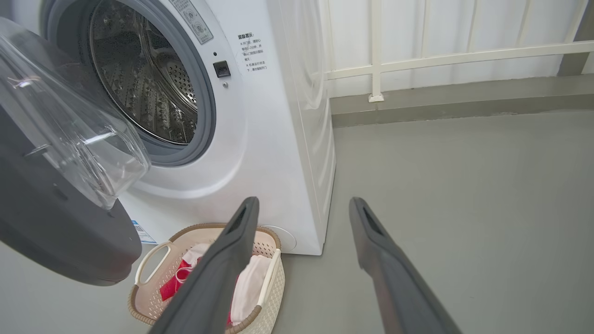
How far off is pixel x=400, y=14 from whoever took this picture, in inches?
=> 39.7 in
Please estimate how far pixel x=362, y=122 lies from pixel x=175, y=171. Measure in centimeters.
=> 94.2 cm
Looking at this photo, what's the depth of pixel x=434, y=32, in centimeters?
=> 102.2 cm
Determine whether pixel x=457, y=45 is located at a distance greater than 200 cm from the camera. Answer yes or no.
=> No
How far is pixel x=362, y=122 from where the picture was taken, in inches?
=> 45.9 in
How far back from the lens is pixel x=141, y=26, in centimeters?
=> 66.1 cm
